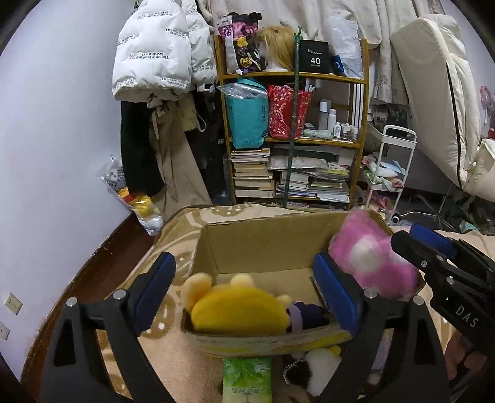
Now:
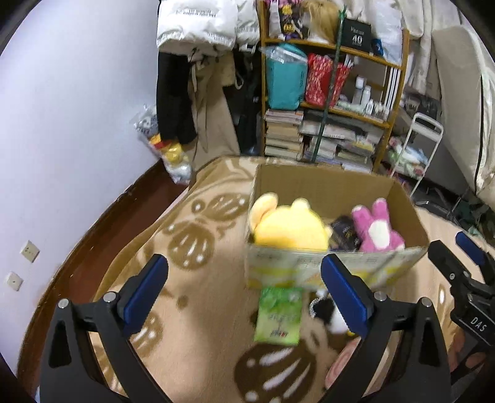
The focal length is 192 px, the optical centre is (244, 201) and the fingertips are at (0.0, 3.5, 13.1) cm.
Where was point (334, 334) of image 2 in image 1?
[315, 396]
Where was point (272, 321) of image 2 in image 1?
[238, 394]
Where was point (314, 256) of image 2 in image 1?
[266, 339]
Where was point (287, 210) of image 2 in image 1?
[225, 289]
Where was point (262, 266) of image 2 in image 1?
[212, 346]
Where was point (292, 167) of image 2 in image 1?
[246, 222]
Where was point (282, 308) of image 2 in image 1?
[248, 380]
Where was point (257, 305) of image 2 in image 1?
[222, 376]
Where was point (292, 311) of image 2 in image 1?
[260, 384]
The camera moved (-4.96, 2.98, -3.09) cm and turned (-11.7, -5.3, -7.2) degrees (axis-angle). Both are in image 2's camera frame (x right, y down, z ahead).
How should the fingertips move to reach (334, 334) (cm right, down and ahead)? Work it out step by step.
Match in image 1: (315, 396)
Lens distortion: too large to triangulate
Depth ≈ 19.2 cm
Right of the camera ≈ 12.2 cm
Down from the camera ≈ 18.0 cm
Offset = (right, down, depth) - fingertips = (12.2, 18.0, 19.2) - (0.0, 3.5, 13.1) = (12.2, 14.5, 6.1) cm
Would closing now pinch that exact spot? no
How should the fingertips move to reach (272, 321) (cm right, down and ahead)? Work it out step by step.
Match in image 1: (238, 394)
Lens distortion: too large to triangulate
Depth ≈ 19.0 cm
Right of the camera ≈ 3.2 cm
Down from the camera ≈ 13.9 cm
Offset = (right, down, depth) - fingertips = (3.2, 13.9, 19.0) - (0.0, 3.5, 13.1) = (3.2, 10.4, 5.9) cm
Would closing now pinch that exact spot? no
